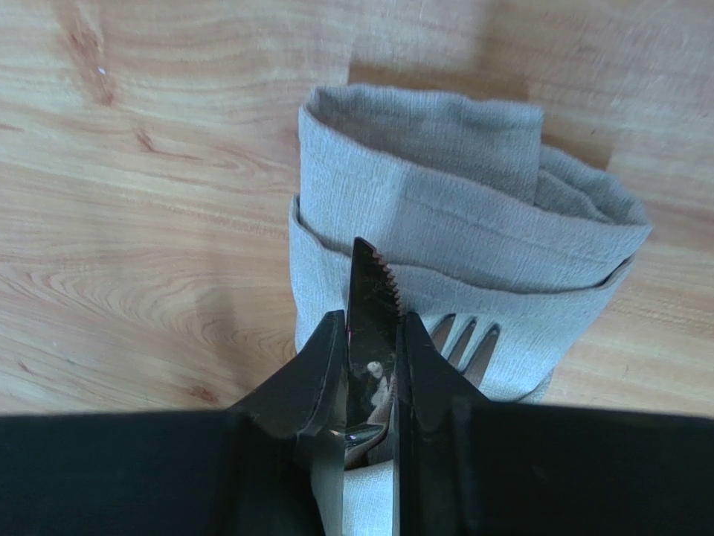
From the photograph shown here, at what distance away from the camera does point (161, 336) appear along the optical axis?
24.3cm

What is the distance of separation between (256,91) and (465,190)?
7.5 cm

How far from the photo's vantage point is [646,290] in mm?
155

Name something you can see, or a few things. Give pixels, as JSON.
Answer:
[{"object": "knife", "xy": [372, 296]}]

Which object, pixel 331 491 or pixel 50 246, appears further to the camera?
pixel 50 246

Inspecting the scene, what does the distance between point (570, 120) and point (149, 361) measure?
0.232 m

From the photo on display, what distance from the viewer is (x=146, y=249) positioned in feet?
0.691

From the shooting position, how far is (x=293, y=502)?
0.189 feet

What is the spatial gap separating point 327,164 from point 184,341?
143 mm

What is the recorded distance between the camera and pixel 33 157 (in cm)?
20.0

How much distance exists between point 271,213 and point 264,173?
0.016 m

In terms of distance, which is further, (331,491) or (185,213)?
(185,213)

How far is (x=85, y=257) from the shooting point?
0.226 meters

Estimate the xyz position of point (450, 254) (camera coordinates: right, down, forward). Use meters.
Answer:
(0.029, -0.004, 0.146)

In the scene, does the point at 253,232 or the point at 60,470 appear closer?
the point at 60,470

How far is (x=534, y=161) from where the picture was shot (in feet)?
0.445

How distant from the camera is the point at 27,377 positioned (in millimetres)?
309

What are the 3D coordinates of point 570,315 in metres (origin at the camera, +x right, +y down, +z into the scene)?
(0.067, 0.015, 0.150)
